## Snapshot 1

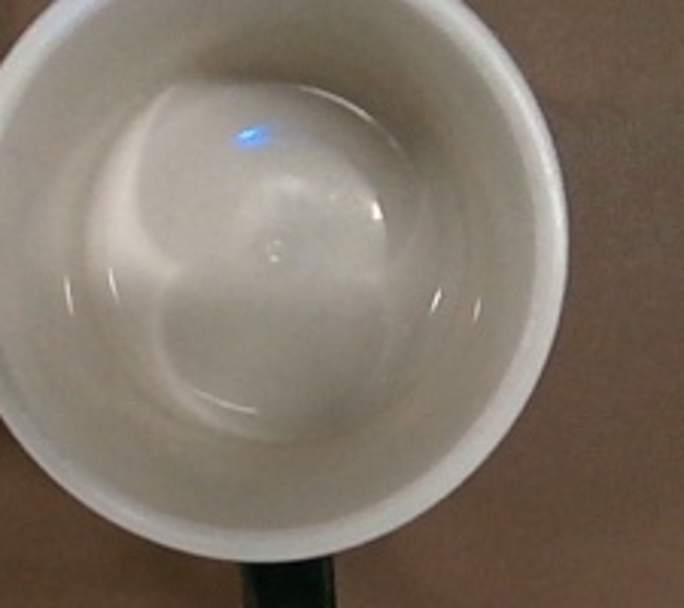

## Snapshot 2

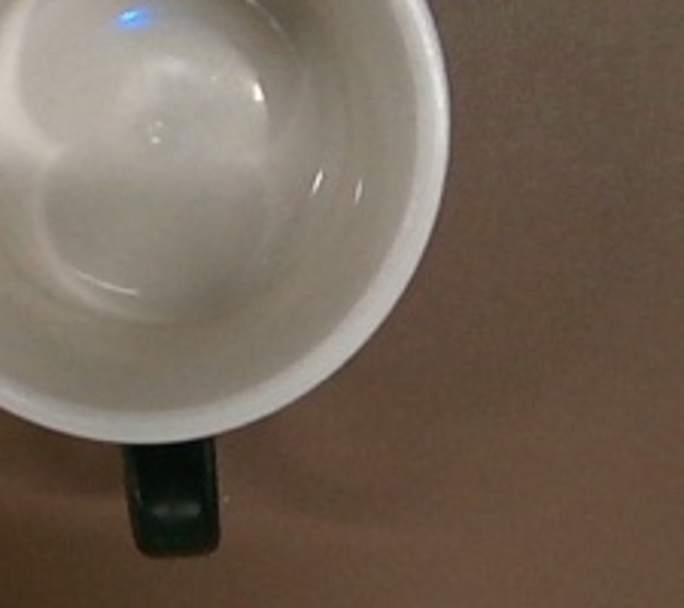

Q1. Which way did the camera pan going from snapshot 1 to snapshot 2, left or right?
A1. right

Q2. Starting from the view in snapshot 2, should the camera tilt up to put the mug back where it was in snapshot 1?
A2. yes

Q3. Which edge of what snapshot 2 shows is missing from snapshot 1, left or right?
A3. right

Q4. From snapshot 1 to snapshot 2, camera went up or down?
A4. down

